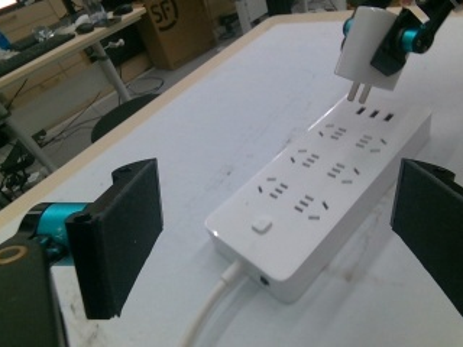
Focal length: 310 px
Prompt: Does a 200 millimeters opening suffice to grasp the power strip across its width?
A: No
B: Yes
Response: B

Prompt: The power strip is how far from the camera?
A: 220 millimeters
B: 357 millimeters
Response: A

